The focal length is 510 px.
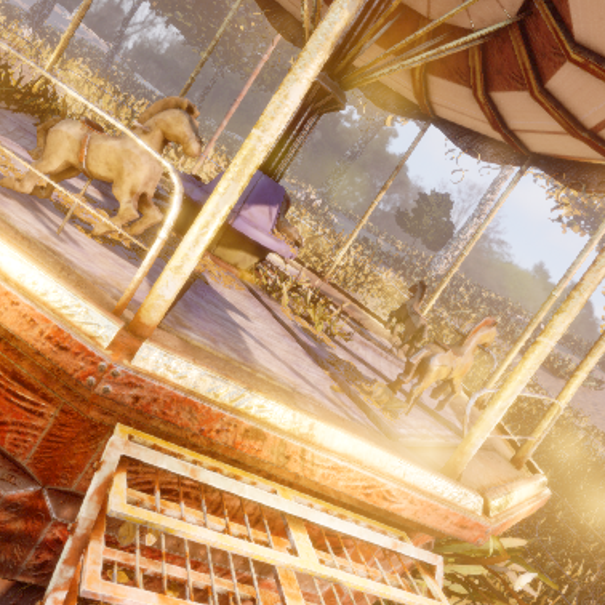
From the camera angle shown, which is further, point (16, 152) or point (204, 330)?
point (16, 152)

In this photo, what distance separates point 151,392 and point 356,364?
124 inches

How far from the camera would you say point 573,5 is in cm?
404

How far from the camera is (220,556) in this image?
284 centimetres

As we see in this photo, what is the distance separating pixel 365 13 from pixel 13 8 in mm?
66951

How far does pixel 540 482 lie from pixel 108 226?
145 inches

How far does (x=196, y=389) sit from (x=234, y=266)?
11.5ft

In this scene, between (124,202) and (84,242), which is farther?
(84,242)

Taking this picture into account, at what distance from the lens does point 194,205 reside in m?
5.28

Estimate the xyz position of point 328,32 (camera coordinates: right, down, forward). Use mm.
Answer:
(101, -1026, 1896)

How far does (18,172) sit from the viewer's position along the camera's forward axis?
366 cm

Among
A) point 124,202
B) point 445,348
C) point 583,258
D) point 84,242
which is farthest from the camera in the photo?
point 583,258

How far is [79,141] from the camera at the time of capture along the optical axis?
278cm

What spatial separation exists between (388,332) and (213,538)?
6455 mm

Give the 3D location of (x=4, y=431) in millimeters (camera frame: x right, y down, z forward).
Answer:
(-1358, 581, 2379)

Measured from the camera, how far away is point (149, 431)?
2.26 metres

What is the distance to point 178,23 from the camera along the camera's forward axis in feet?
145

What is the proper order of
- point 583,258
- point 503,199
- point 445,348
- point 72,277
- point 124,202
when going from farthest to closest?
point 503,199
point 583,258
point 445,348
point 124,202
point 72,277

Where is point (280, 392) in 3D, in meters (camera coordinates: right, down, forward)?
(-0.11, 0.44, 2.56)

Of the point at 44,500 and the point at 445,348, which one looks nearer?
the point at 44,500

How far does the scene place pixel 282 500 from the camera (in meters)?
2.24

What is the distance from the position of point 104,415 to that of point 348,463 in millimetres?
1055

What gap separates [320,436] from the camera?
7.38 ft
